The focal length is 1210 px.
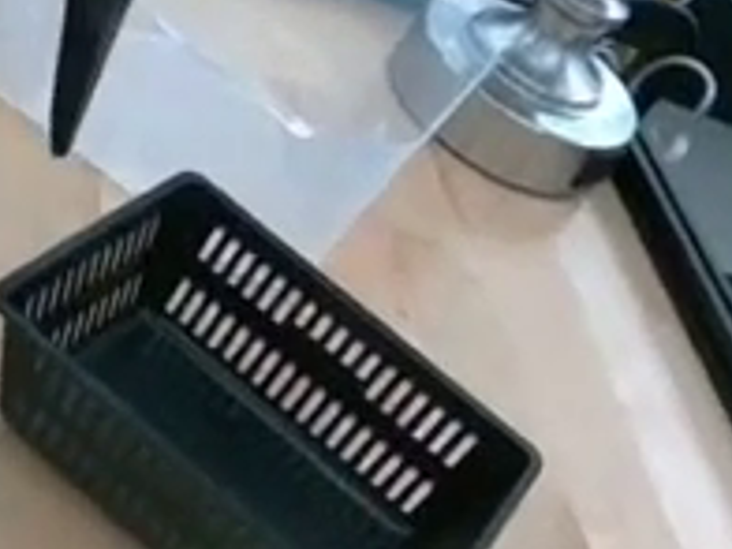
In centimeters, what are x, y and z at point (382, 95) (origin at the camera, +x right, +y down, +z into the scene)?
(0.5, -8.8, 63.2)

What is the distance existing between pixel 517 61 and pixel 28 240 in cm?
29.1

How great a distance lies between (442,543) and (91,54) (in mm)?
183

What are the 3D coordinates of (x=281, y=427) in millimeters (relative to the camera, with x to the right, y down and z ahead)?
(-30, 53, 423)

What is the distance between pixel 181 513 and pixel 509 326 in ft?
0.779

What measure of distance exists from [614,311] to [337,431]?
21.3 cm

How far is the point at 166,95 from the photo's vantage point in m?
0.529

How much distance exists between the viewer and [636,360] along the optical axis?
1.869 feet

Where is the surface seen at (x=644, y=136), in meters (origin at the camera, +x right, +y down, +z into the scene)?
(0.140, -0.069, 0.690)

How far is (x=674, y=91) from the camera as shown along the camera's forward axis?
778 millimetres

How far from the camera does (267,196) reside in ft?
1.689

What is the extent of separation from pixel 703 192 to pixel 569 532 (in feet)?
7.984

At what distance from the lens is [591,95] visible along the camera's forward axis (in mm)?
645

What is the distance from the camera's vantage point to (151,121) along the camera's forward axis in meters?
0.510

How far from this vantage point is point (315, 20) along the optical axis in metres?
0.655

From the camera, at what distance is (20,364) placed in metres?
0.336

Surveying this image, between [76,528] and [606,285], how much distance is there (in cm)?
32.9

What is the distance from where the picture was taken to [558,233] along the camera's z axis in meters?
0.618
